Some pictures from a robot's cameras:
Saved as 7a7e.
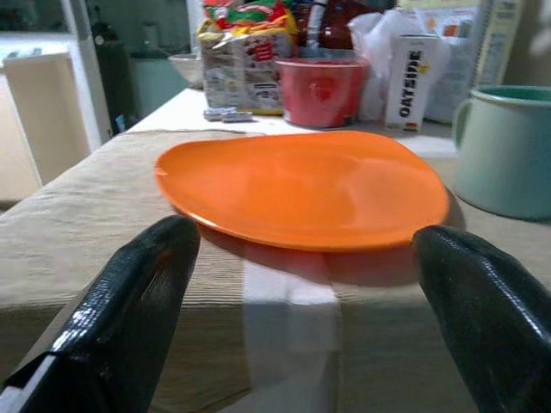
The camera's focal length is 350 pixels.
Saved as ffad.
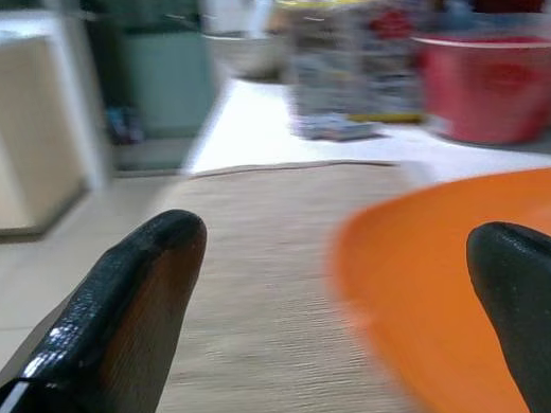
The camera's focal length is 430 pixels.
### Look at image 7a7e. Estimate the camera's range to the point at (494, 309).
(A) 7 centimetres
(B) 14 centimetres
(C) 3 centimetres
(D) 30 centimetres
A

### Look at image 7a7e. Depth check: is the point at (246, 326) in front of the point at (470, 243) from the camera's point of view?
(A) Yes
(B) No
B

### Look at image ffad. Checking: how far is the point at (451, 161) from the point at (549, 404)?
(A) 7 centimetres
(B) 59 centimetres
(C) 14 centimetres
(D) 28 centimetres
D

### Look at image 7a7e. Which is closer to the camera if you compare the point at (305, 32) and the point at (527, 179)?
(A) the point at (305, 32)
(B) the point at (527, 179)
B

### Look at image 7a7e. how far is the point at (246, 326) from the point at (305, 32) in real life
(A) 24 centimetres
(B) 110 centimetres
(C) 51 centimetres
C

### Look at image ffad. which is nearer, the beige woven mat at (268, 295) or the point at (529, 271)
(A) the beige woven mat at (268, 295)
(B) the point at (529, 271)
B

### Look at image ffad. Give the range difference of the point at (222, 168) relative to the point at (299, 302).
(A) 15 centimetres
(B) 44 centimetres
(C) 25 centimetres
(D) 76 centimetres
A

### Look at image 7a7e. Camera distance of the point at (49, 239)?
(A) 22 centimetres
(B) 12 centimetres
A

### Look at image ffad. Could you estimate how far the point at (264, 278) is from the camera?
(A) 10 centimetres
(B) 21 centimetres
B

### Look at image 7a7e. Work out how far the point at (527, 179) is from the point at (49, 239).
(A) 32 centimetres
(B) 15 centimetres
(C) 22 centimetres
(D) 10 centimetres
A

